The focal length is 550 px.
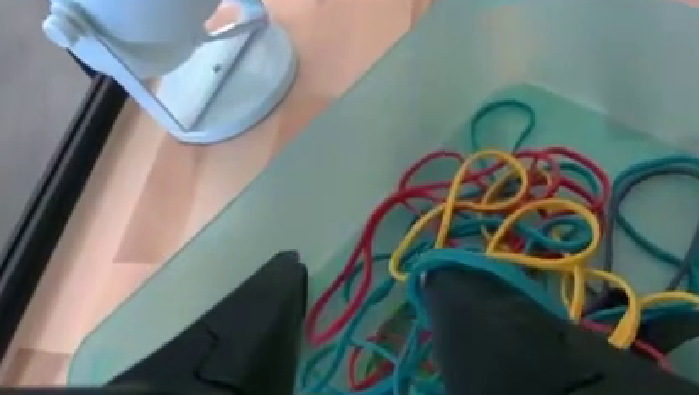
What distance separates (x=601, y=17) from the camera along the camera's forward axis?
29.4cm

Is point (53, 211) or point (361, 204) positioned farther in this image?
point (53, 211)

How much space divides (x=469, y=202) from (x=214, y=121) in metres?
0.177

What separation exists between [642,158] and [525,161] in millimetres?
48

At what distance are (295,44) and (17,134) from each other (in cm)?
201.3

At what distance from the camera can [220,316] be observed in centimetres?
7.5

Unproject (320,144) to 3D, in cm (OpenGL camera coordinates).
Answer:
(-1.7, 3.0, -30.8)

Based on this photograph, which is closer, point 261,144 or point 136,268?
point 136,268

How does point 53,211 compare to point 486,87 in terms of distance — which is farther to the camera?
point 53,211

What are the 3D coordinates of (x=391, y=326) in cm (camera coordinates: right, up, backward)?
(1.6, -5.2, -22.4)

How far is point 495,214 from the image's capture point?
9.00 inches

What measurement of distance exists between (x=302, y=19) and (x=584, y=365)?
0.354 metres

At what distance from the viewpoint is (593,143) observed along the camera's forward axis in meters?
0.255

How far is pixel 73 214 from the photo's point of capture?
0.345 meters

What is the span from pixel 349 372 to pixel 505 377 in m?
0.154

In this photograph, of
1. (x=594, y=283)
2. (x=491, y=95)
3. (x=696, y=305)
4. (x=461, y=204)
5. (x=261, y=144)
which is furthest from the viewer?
(x=261, y=144)

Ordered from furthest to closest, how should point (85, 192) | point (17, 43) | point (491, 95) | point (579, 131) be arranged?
point (17, 43), point (85, 192), point (491, 95), point (579, 131)

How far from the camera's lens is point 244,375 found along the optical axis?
6.0 cm

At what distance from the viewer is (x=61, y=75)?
2.108m

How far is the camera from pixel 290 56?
350mm

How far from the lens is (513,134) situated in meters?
0.271

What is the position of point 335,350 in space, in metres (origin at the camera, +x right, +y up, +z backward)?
(-0.006, -0.062, -0.225)

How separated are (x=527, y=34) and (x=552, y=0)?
23mm
